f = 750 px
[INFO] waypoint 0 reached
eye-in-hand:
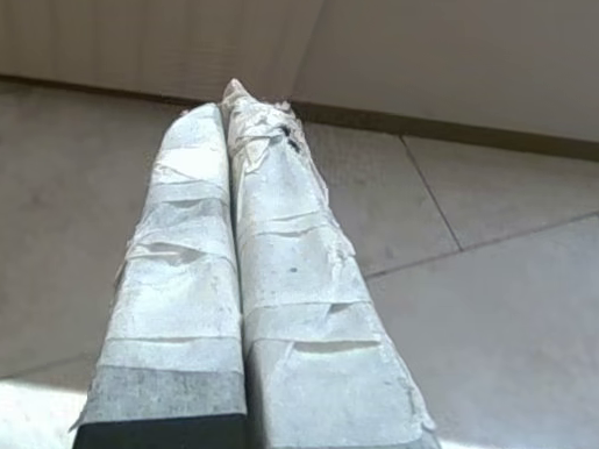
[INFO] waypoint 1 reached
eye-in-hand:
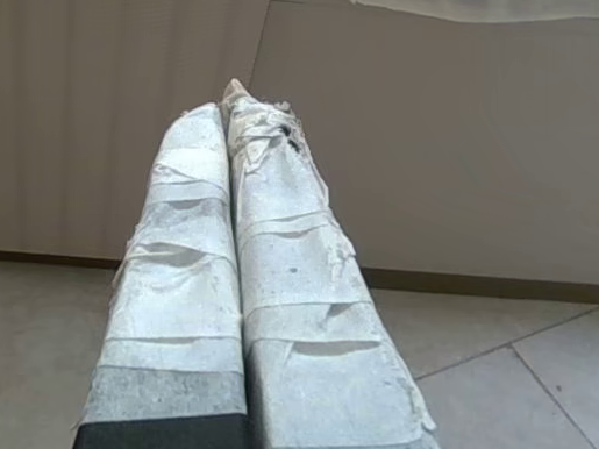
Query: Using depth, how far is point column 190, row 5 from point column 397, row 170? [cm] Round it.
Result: 31 cm.
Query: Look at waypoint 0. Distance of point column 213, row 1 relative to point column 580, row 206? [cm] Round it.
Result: 50 cm.
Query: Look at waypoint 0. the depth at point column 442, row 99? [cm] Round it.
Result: 86 cm.
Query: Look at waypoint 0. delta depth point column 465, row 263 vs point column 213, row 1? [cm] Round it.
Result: 18 cm.
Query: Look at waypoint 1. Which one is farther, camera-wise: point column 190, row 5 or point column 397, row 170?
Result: Point column 397, row 170.
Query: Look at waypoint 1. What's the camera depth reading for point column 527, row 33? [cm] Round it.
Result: 70 cm.
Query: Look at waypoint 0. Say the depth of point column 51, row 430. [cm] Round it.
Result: 69 cm.
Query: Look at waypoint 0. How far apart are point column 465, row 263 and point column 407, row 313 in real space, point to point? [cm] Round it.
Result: 9 cm.
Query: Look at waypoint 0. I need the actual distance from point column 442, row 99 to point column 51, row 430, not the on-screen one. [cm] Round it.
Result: 54 cm.
